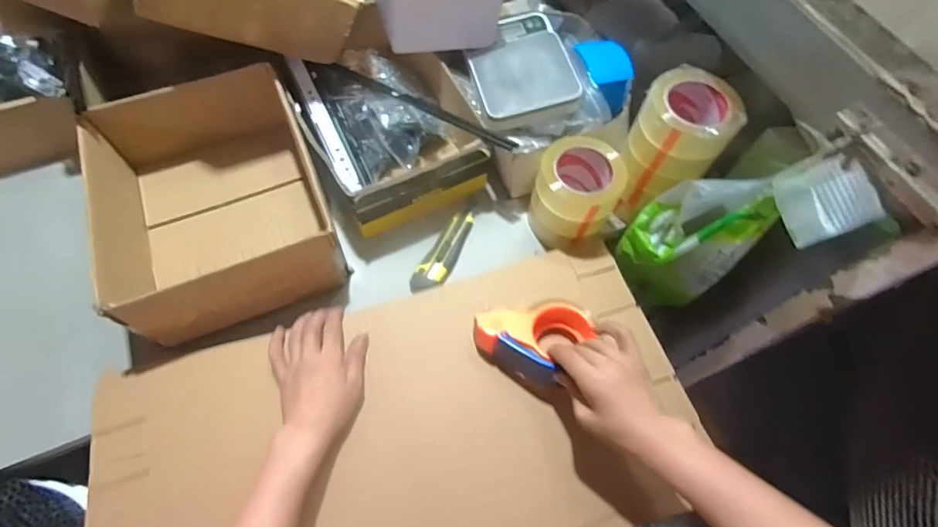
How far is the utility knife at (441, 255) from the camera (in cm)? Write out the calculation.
Edges: (471, 210), (412, 292)
True size across the line of sight ≈ 14.5 cm
Size in pixels = √((471 - 412)² + (292 - 210)²) = 101 px
Focal length ≈ 470 px
Depth = focal length · true size / size in pixels = 470 · 14.5 / 101 = 67.5 cm
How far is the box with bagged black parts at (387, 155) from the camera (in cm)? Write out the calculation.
Edges: (288, 57), (387, 231)
True size across the line of sight ≈ 30.7 cm
Size in pixels = √((387 - 288)² + (231 - 57)²) = 200 px
Depth = focal length · true size / size in pixels = 470 · 30.7 / 200 = 72.1 cm
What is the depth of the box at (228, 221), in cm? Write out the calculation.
Edges: (160, 88), (236, 324)
True size across the line of sight ≈ 33.2 cm
Size in pixels = √((236 - 160)² + (324 - 88)²) = 248 px
Depth = focal length · true size / size in pixels = 470 · 33.2 / 248 = 62.9 cm
